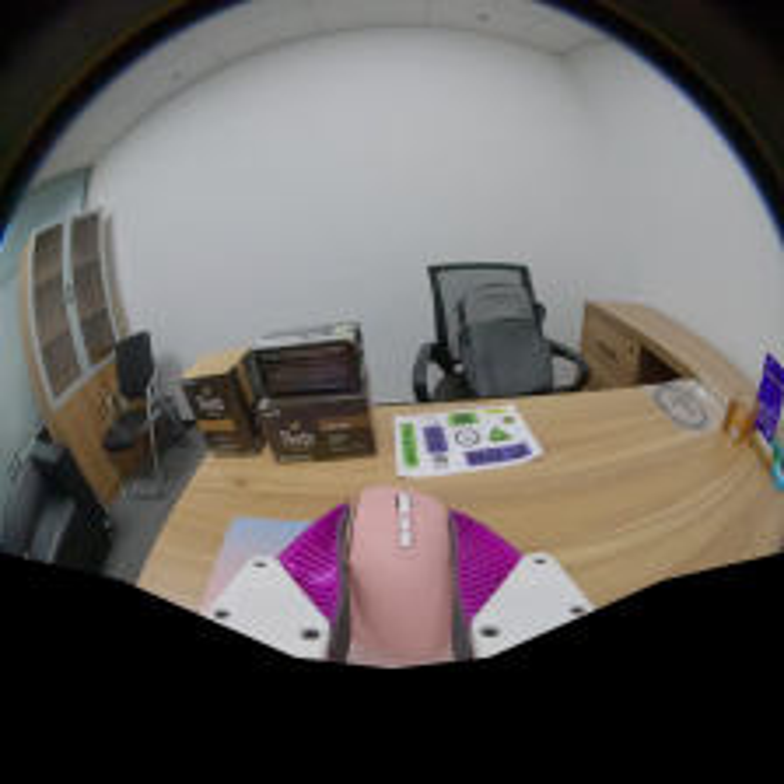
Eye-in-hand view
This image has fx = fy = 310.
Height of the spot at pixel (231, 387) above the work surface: 125 mm
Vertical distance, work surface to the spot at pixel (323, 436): 47 mm
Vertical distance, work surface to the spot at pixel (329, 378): 124 mm
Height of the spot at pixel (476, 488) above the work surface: 0 mm
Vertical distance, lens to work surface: 281 mm
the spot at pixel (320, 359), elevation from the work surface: 149 mm
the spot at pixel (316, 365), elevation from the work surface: 141 mm
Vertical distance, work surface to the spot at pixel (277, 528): 0 mm
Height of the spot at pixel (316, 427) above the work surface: 62 mm
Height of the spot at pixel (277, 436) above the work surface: 54 mm
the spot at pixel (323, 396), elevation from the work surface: 101 mm
